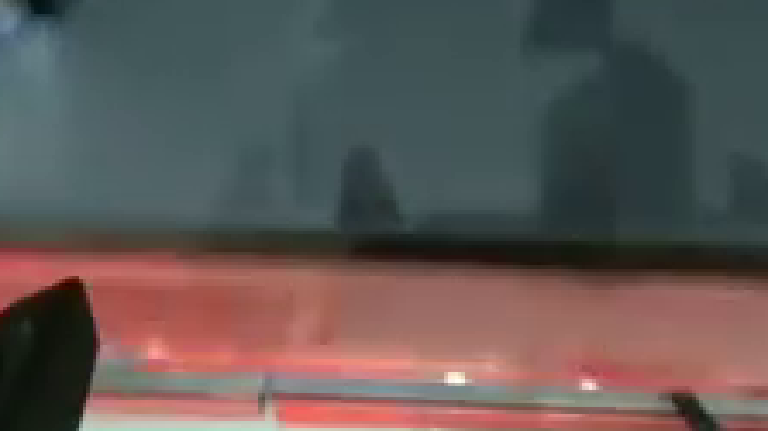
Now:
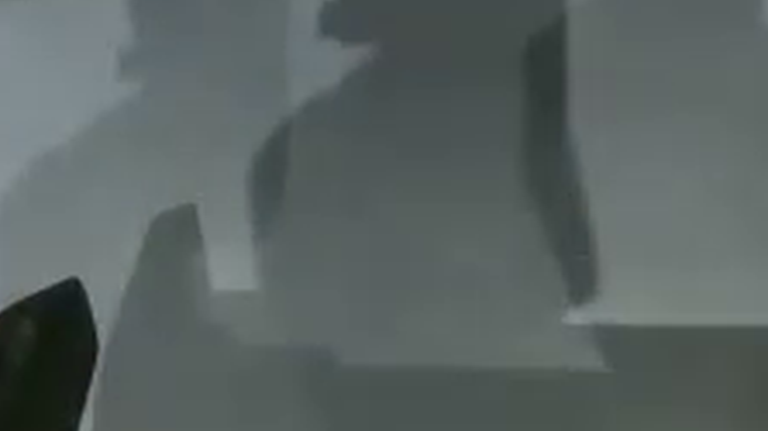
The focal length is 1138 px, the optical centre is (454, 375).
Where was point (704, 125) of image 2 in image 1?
out of view
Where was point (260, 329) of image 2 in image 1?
out of view
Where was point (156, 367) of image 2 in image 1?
out of view
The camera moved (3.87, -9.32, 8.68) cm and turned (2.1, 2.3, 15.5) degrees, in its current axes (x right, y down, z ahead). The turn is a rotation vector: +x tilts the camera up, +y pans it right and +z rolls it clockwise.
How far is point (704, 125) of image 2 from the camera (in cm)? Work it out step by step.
Same point in image 1: out of view, so can't triangulate
Estimated depth ~ 16.9 cm
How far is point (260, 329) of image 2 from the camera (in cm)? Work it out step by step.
Same point in image 1: out of view, so can't triangulate
Estimated depth ~ 16.9 cm
